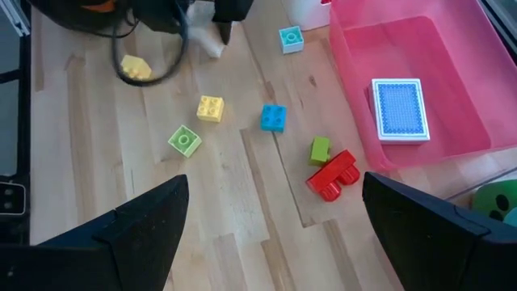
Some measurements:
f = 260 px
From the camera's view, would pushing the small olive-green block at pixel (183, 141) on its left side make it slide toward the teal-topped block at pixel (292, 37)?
yes
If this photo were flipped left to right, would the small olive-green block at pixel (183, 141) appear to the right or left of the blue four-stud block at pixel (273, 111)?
right
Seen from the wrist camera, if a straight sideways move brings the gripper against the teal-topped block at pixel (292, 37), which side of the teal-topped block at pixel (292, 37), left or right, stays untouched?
right
